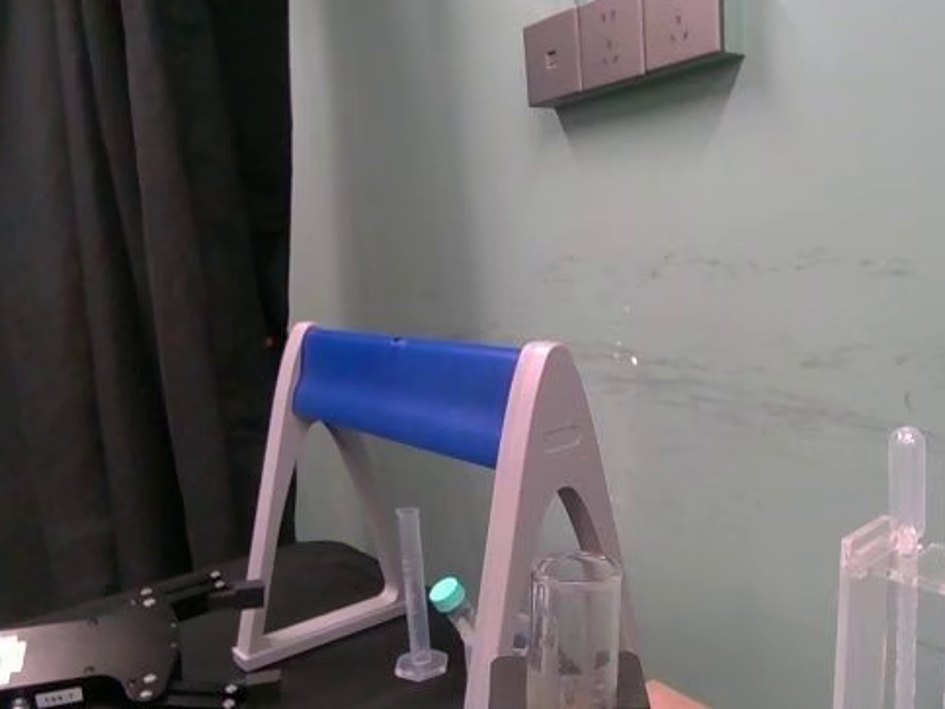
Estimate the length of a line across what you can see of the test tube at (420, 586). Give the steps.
Physical span: about 11.6 cm
Opposite edges: (420, 532), (420, 680)
Span in the image = 680 - 532 = 148 px
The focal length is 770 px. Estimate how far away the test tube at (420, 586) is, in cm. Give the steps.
Distance = focal length * physical span / span in the image = 770 * 11.6 / 148 = 60.4 cm
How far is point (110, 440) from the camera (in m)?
1.014
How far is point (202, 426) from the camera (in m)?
0.937
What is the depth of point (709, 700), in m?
0.852
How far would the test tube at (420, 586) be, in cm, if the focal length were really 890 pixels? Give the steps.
Distance = focal length * physical span / span in the image = 890 * 11.6 / 148 = 69.8 cm
